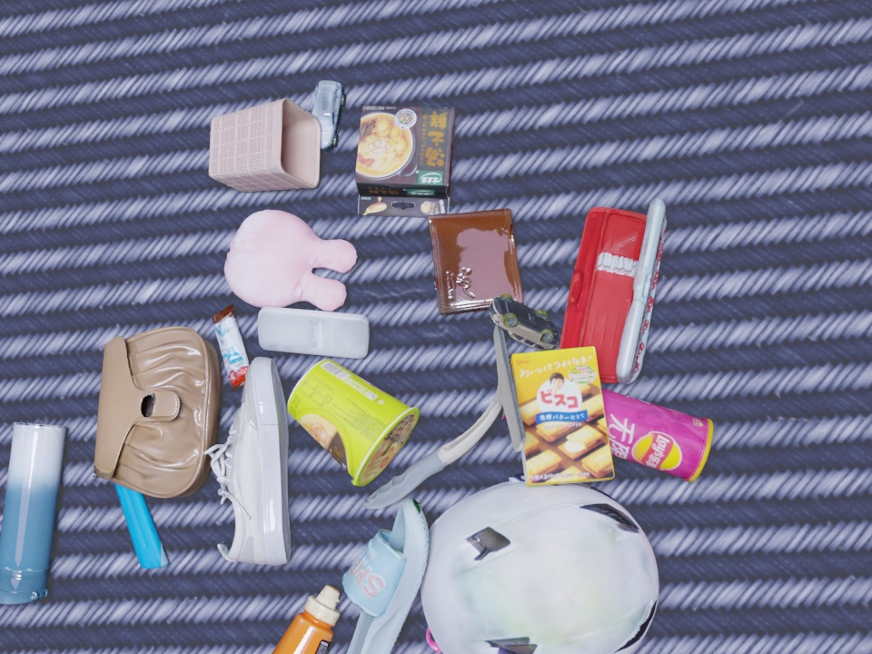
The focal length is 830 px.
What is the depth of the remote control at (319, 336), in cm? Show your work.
Edge pixels: (256, 326), (370, 336)
Real size parallel to the image plane ≈ 13.7 cm
Apparent size = √((370 − 256)² + (336 − 326)²) = 114 px
Depth = focal length × real size ÷ apparent size = 830 × 13.7 ÷ 114 = 99.7 cm
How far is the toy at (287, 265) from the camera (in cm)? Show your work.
Edge pixels: (224, 261), (356, 261)
Real size parallel to the image plane ≈ 16.0 cm
Apparent size = 356 − 224 = 132 px
Depth = focal length × real size ÷ apparent size = 830 × 16.0 ÷ 132 = 100.6 cm
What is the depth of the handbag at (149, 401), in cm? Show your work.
Edge pixels: (160, 327), (160, 498)
Real size parallel to the image plane ≈ 20.4 cm
Apparent size = 498 − 327 = 171 px
Depth = focal length × real size ÷ apparent size = 830 × 20.4 ÷ 171 = 99.0 cm
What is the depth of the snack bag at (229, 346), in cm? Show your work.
Edge pixels: (221, 310), (241, 384)
Real size parallel to the image plane ≈ 9.4 cm
Apparent size = √((241 − 221)² + (384 − 310)²) = 77 px
Depth = focal length × real size ÷ apparent size = 830 × 9.4 ÷ 77 = 101.3 cm
